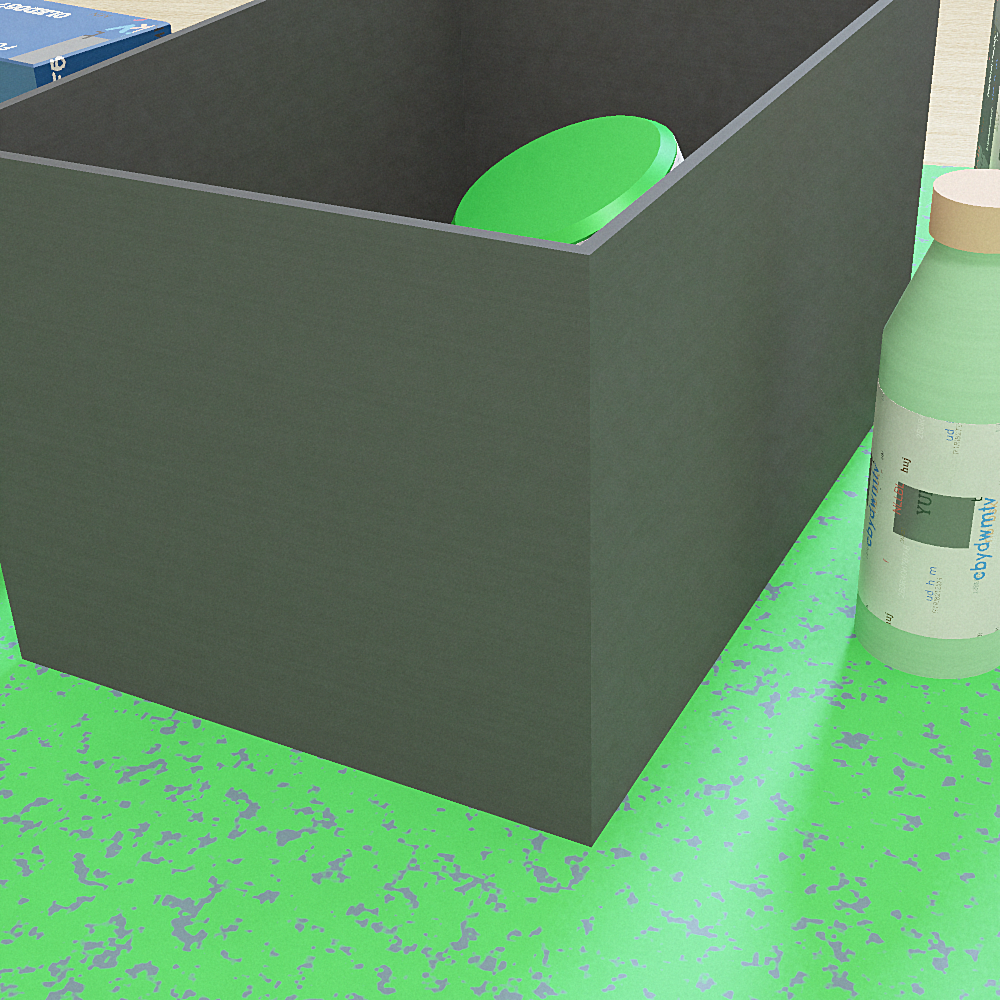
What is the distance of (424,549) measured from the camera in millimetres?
412

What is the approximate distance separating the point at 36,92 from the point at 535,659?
8.62 inches

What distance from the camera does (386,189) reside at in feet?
2.125

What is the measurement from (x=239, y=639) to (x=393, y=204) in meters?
0.252

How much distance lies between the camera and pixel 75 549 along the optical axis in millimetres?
478

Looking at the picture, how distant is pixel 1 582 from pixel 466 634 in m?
0.213

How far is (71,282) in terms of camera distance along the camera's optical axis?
1.398 feet

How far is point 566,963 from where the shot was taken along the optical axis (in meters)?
0.400

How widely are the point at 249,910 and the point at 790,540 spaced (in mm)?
233

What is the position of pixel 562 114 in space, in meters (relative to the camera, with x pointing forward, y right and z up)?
(0.670, 0.026, 0.159)

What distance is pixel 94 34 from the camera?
54.3cm

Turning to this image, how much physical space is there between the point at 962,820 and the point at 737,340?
145mm

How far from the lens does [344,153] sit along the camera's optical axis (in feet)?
2.017

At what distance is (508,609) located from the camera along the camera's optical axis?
40.8 centimetres

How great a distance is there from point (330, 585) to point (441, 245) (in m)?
0.111

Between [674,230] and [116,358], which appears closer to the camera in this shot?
[674,230]

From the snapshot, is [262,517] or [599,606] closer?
[599,606]

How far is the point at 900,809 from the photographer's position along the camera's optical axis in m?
0.444

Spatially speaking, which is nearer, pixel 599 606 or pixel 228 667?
pixel 599 606

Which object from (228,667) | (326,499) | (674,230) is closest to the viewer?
(674,230)

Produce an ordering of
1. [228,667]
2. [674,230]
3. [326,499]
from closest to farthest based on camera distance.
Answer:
[674,230], [326,499], [228,667]

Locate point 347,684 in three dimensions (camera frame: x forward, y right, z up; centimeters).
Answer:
(45.0, -4.2, -5.1)

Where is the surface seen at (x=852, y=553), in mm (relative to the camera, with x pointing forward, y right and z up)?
(555, 121, -18)
